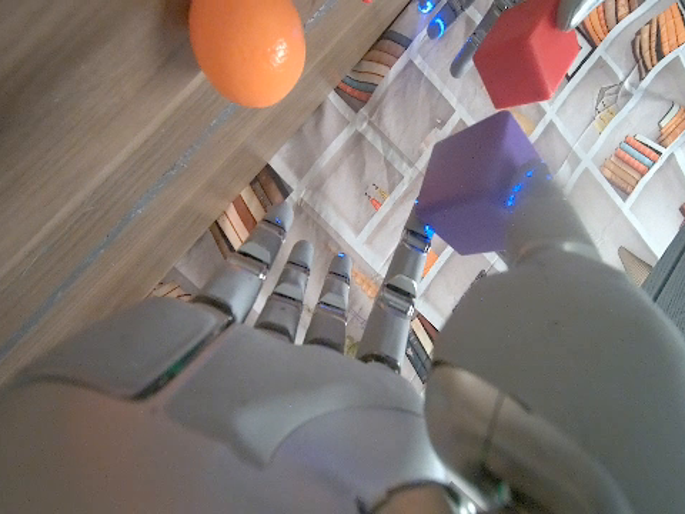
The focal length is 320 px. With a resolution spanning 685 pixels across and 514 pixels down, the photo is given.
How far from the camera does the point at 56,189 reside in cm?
23.7

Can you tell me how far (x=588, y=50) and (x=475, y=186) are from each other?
0.880 m

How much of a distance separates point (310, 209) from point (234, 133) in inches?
9.32

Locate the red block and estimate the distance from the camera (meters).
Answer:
(528, 53), 0.176 meters

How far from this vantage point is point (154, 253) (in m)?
0.468

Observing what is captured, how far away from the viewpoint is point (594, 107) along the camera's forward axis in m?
0.706

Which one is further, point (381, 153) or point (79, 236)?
point (381, 153)

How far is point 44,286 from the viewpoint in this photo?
307mm

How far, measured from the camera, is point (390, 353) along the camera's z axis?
11.5 cm

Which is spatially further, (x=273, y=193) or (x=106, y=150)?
(x=273, y=193)

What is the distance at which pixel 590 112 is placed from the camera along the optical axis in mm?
705

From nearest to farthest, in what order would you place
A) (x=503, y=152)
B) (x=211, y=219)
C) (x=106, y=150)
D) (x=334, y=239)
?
1. (x=503, y=152)
2. (x=106, y=150)
3. (x=211, y=219)
4. (x=334, y=239)

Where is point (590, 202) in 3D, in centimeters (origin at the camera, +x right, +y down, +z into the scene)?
(58.2, -11.9, 70.9)

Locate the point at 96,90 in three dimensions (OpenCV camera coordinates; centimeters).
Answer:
(-14.8, -9.2, 20.9)

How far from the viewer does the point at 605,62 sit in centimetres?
70.5

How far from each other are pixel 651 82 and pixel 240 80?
0.986 m

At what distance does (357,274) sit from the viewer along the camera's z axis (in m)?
0.637

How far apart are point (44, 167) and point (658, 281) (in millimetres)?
2090

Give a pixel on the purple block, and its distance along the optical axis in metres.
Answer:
[483, 183], 0.116 metres
